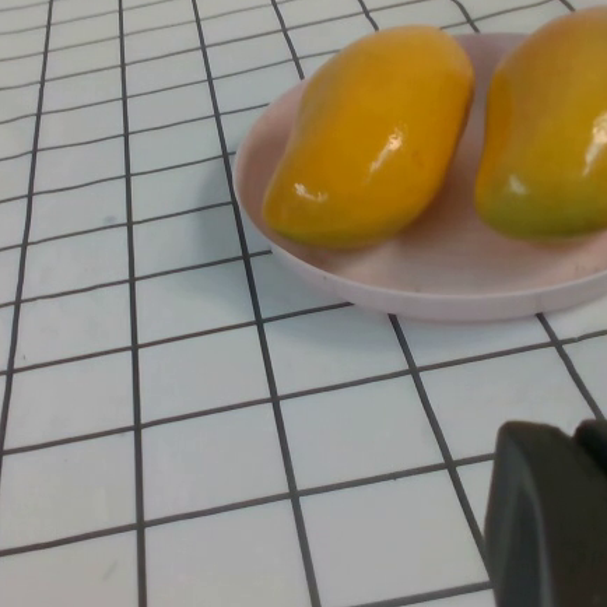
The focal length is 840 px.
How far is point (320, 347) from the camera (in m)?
0.299
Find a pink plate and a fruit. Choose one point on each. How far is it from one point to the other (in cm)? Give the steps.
Pink plate: at (451, 267), depth ≈ 31.6 cm
Fruit: at (382, 113), depth ≈ 30.3 cm
Difference in the image plane ≈ 6.1 cm
Depth difference = 31.6 - 30.3 = 1.3 cm
Total distance = √(difference in the image plane² + depth difference²) = √(6.1² + 1.3²) = 6.2 cm
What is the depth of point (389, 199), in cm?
30.2
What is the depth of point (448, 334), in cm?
29.3
